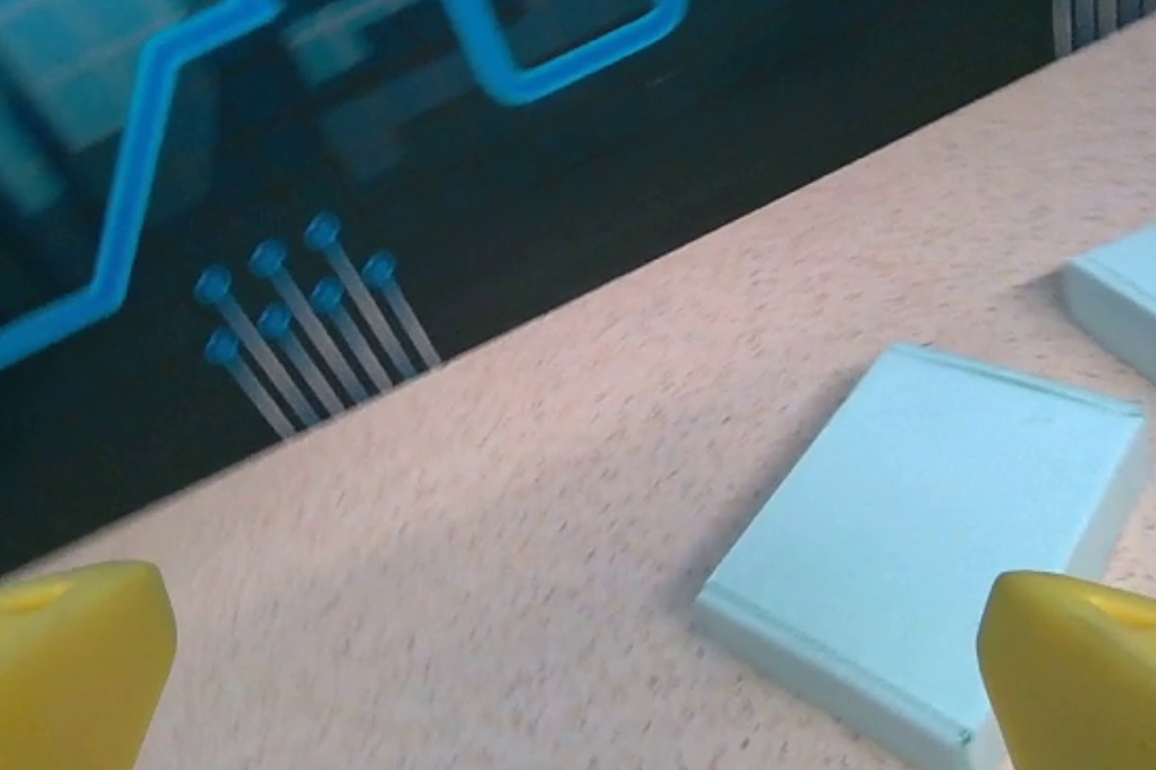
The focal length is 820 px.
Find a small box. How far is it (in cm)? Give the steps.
Location: (956, 473)
Edges: (831, 714), (1013, 371)
Size in pixels = √((1013 − 831)² + (714 − 371)²) = 388 px
True size ≈ 15.6 cm
Depth = focal length × true size ÷ size in pixels = 820 × 15.6 ÷ 388 = 33.0 cm
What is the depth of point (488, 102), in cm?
49.2
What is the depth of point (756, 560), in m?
0.318
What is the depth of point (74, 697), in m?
0.078
